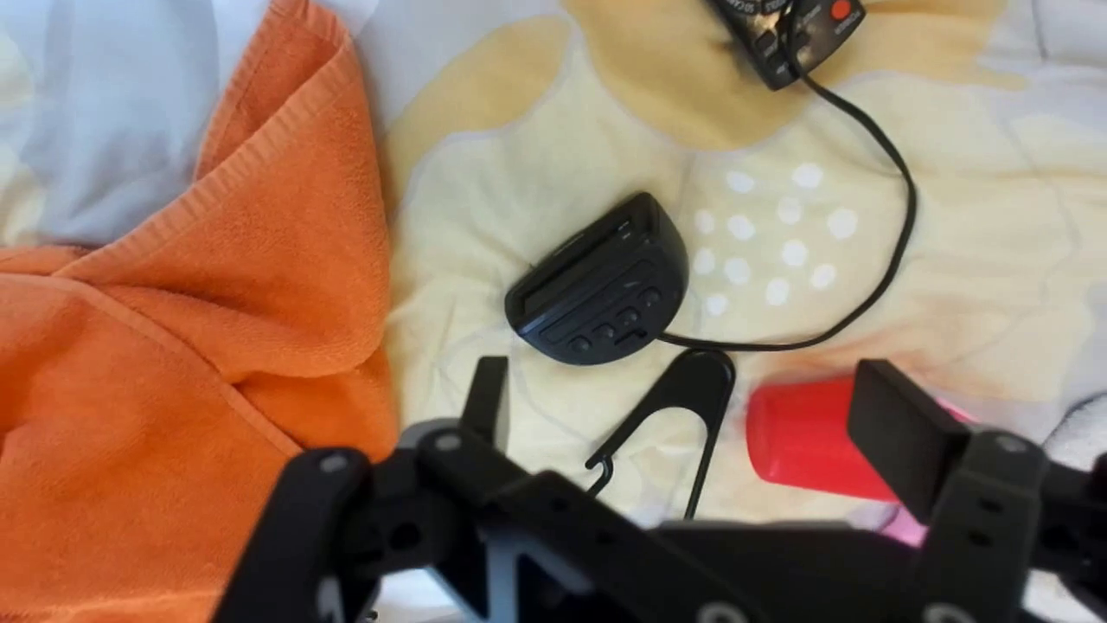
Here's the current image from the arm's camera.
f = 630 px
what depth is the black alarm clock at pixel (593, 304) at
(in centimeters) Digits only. 32.4
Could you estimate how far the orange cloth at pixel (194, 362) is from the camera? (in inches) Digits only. 12.8
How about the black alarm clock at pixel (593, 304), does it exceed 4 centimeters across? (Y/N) Y
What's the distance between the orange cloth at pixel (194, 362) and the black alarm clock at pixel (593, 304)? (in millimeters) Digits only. 206
